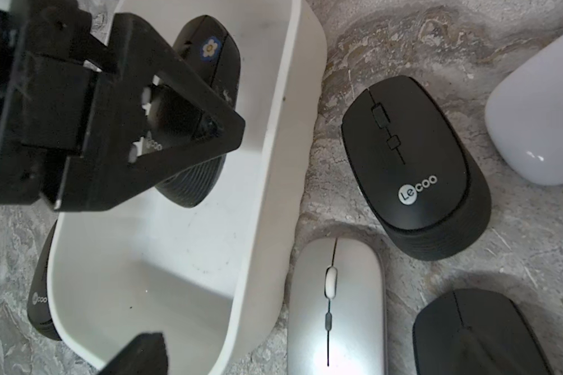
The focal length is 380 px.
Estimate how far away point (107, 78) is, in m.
0.128
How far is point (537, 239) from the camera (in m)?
0.188
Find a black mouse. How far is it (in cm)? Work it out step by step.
Position in the image: (418, 174)
Endpoints: (363, 91), (464, 248)
Span in the image = sqrt((464 - 363)**2 + (248 - 91)**2) = 187 px
Real span ~ 9.8 cm
Distance = focal length * real span / span in the image = 380 * 9.8 / 187 = 19.9 cm
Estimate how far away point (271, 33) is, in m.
0.289
